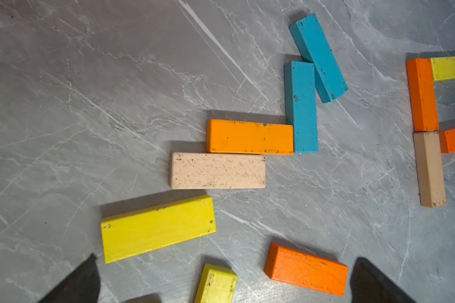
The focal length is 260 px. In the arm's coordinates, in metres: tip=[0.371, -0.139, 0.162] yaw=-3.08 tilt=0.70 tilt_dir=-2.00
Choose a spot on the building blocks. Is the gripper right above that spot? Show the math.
Building blocks: pixel (250, 136)
Spot straight below the gripper: (170, 212)
Offset right in the picture ≈ 0.071 m
Offset up in the picture ≈ 0.059 m
Picture right, in the arm's axes = (cos(yaw), sin(yaw)) = (cos(-3.08), sin(-3.08)) = (-0.998, -0.062)
Picture up, in the arm's axes = (-sin(yaw), cos(yaw)) = (0.062, -0.998)
Move = offset right · picture right + offset up · picture up = 0.071 · (-0.998, -0.062) + 0.059 · (0.062, -0.998) = (-0.067, -0.063) m
New position = tip + move = (0.371, -0.139) + (-0.067, -0.063) = (0.304, -0.202) m
Length of the move = √((-0.067)² + (-0.063)²) = 0.092 m
Lined up (within 0.02 m)? 0.092 ≥ 0.02, so no
